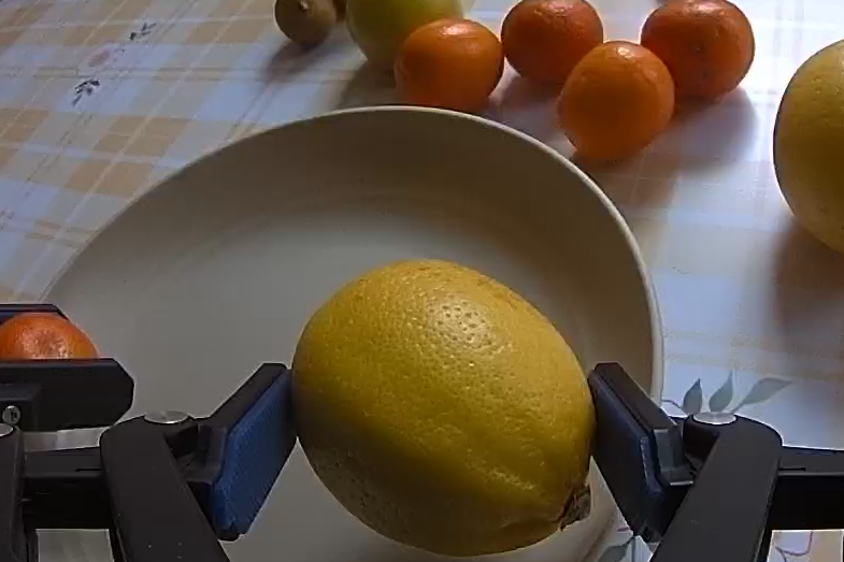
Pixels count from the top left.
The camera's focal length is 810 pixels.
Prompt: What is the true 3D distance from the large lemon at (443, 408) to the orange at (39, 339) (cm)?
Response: 13.9 cm

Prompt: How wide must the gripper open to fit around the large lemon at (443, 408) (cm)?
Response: 4.7 cm

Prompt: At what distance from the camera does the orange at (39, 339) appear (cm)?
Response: 20.0 cm

